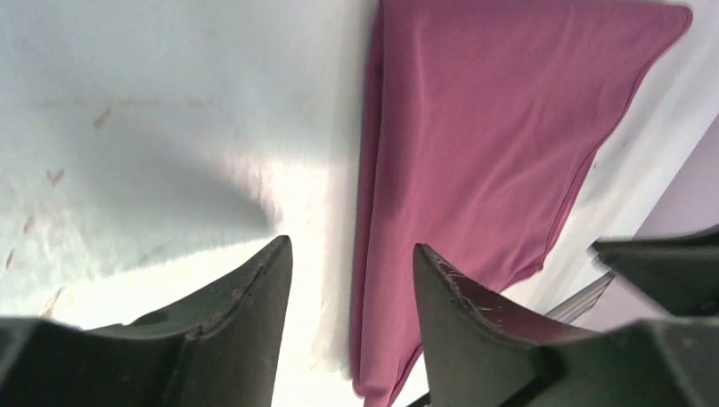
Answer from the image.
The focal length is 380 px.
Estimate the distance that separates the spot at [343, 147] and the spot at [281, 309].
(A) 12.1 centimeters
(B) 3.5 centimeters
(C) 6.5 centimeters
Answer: (C) 6.5 centimeters
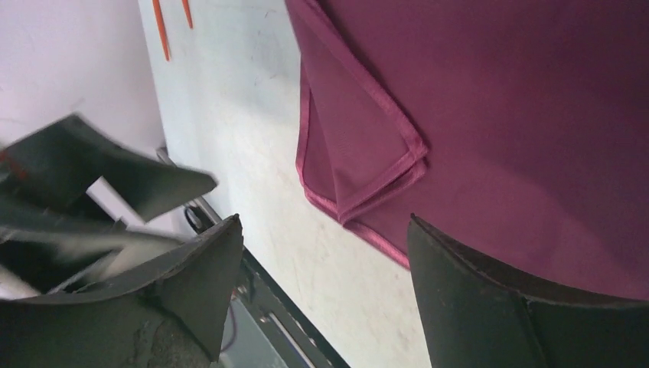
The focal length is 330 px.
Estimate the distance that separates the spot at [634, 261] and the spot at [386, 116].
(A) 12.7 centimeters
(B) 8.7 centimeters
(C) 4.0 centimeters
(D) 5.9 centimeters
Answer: (A) 12.7 centimeters
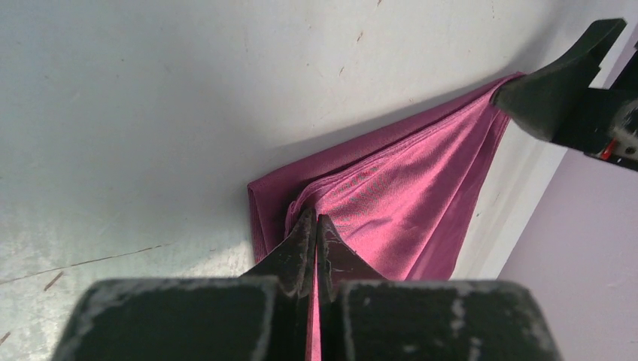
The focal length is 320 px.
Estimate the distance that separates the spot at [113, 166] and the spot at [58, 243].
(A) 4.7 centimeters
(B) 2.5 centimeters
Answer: (B) 2.5 centimeters
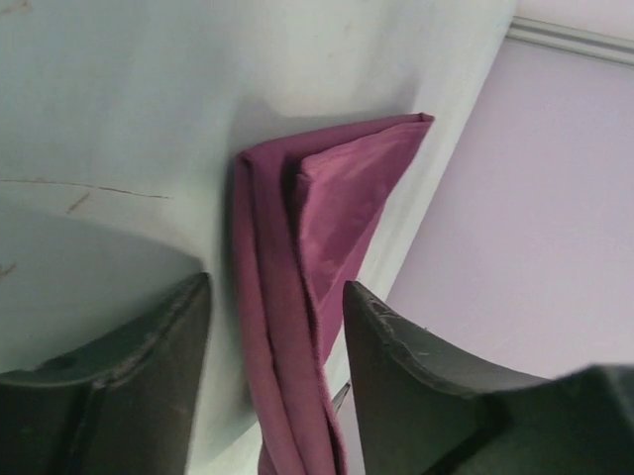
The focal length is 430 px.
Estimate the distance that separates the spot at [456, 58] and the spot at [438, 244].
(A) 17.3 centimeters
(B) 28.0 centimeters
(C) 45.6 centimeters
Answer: (C) 45.6 centimeters
